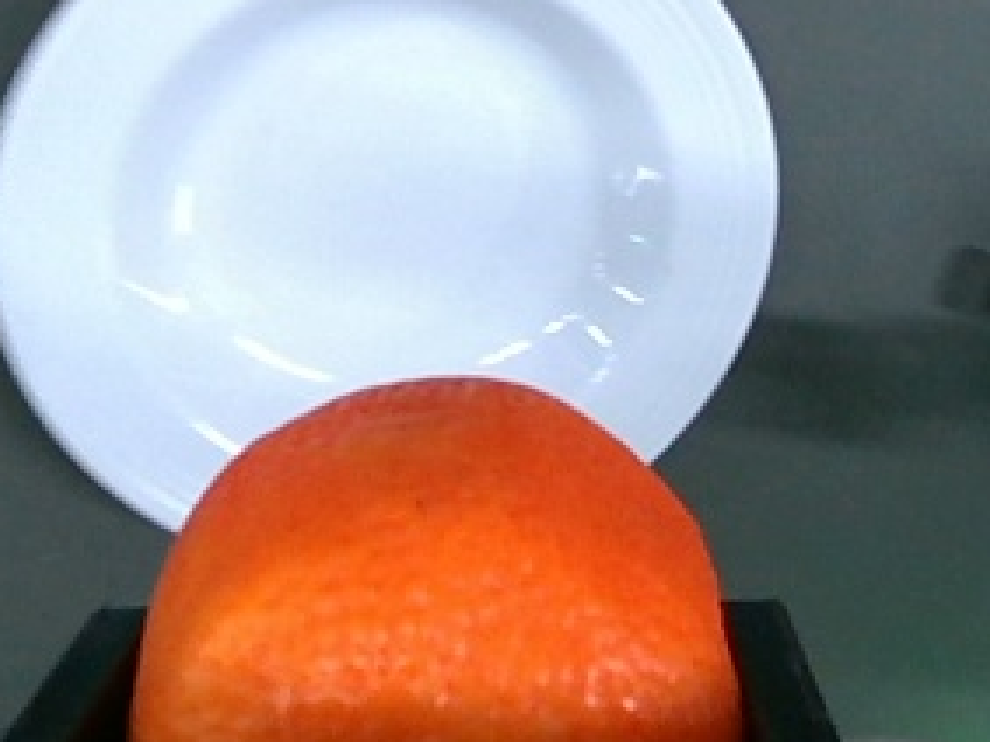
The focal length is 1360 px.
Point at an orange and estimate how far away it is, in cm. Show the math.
Pixel: (435, 726)
Opposite edges: (134, 705), (736, 705)
Span in pixels = 736 - 134 = 602 px
Physical span ~ 5.7 cm
Distance = focal length * physical span / span in pixels = 1360 * 5.7 / 602 = 12.9 cm
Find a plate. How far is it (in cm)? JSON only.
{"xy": [397, 113], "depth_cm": 39.1}
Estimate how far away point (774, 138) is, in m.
0.434
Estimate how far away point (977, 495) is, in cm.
50.9
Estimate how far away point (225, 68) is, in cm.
36.4
